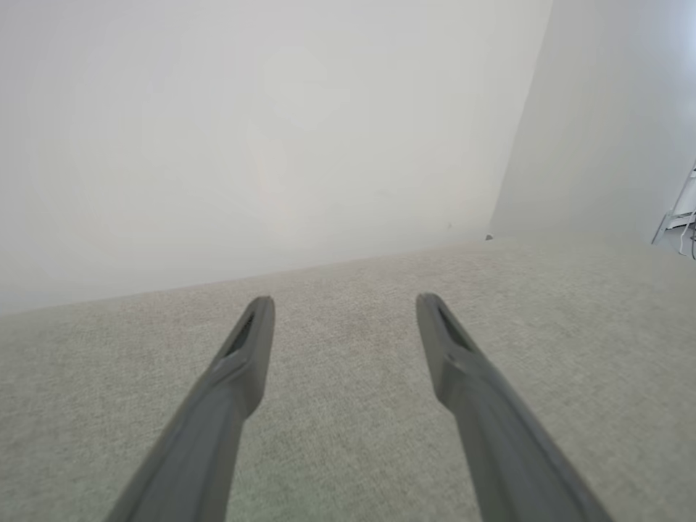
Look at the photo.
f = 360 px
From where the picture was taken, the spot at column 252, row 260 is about 45.6 centimetres away.
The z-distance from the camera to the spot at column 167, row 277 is 40.9 centimetres.
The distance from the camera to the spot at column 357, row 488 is 13.6 centimetres.
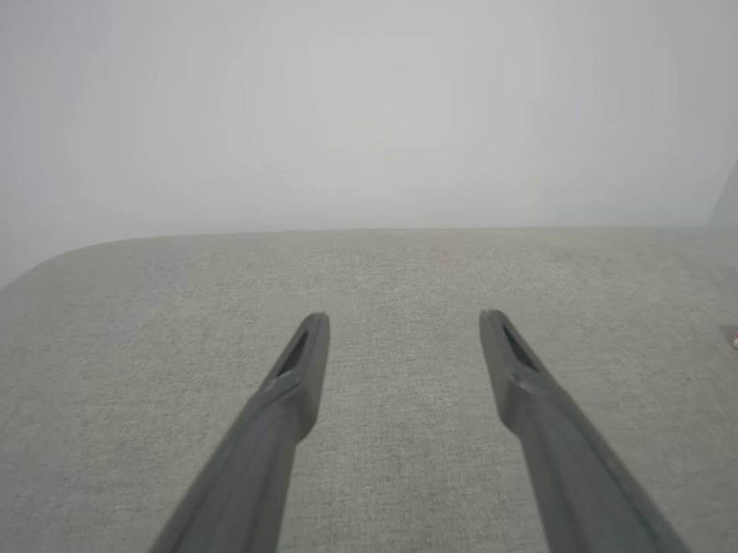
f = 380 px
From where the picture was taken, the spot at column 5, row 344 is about 30.9 centimetres away.
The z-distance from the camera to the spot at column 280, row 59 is 48.0 centimetres.
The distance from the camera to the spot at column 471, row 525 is 17.2 centimetres.
